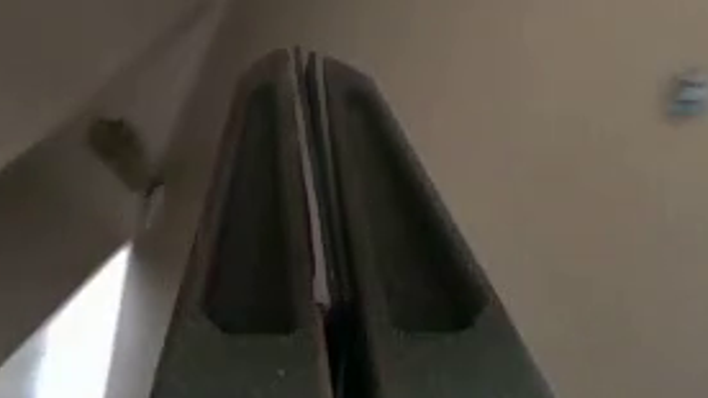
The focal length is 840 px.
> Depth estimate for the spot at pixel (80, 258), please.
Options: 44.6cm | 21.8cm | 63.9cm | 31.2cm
63.9cm
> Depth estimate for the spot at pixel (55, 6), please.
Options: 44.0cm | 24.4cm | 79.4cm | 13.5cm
44.0cm
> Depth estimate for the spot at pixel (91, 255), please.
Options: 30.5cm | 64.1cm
64.1cm
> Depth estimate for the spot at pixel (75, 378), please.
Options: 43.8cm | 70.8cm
70.8cm
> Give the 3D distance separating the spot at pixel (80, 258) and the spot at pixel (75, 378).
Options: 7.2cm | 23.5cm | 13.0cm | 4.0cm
13.0cm
